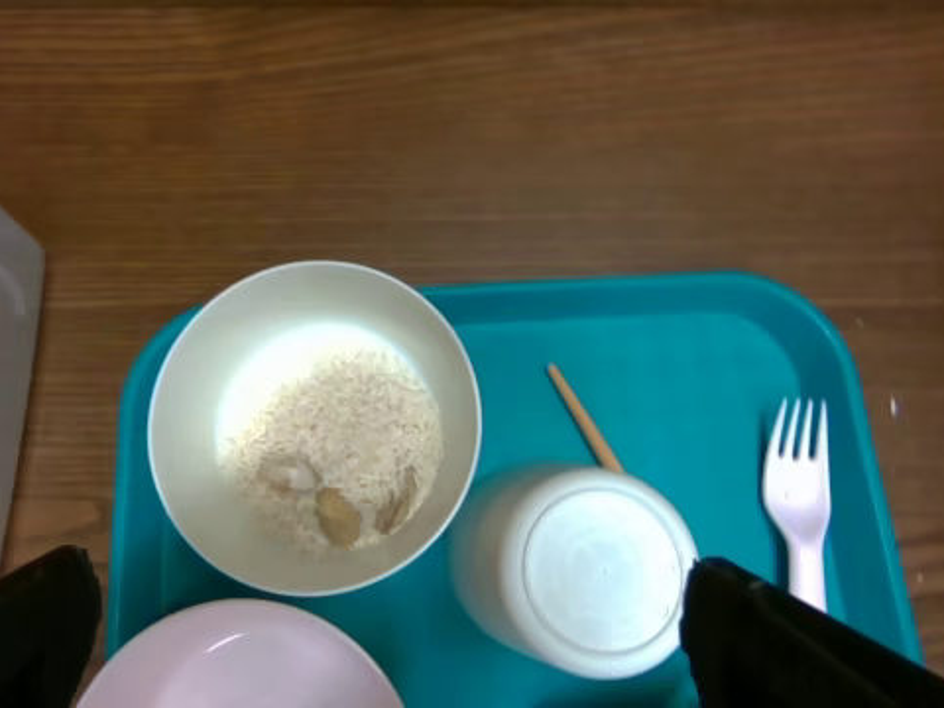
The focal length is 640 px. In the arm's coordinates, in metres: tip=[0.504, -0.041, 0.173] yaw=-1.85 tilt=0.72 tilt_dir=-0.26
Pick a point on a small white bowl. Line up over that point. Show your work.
Small white bowl: at (573, 541)
Spot straight below the gripper: (393, 554)
Error right in the picture ~ 0.051 m
Error up in the picture ~ 0.005 m
Picture right, in the arm's axes = (cos(yaw), sin(yaw)) = (cos(-1.85), sin(-1.85)) = (-0.276, -0.961)
Picture up, in the arm's axes = (-sin(yaw), cos(yaw)) = (0.961, -0.276)
Move = error right * picture right + error up * picture up = 0.051 * (-0.276, -0.961) + 0.005 * (0.961, -0.276) = (-0.009, -0.050) m
Goal = tip + move = (0.504, -0.041) + (-0.009, -0.050) = (0.495, -0.091) m
Distance to move = sqrt((-0.009)**2 + (-0.050)**2) = 0.051 m
Lined up before moving (within 0.02 m)? 0.051 >= 0.02, so no
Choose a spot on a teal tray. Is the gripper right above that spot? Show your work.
Teal tray: at (681, 351)
Spot straight below the gripper: (393, 554)
Error right in the picture ~ 0.123 m
Error up in the picture ~ 0.084 m
Picture right, in the arm's axes = (cos(yaw), sin(yaw)) = (cos(-1.85), sin(-1.85)) = (-0.276, -0.961)
Picture up, in the arm's axes = (-sin(yaw), cos(yaw)) = (0.961, -0.276)
Move = error right * picture right + error up * picture up = 0.123 * (-0.276, -0.961) + 0.084 * (0.961, -0.276) = (0.047, -0.141) m
Goal = tip + move = (0.504, -0.041) + (0.047, -0.141) = (0.551, -0.182) m
Distance to move = sqrt(0.047**2 + (-0.141)**2) = 0.149 m
Lined up (within 0.02 m)? 0.149 >= 0.02, so no
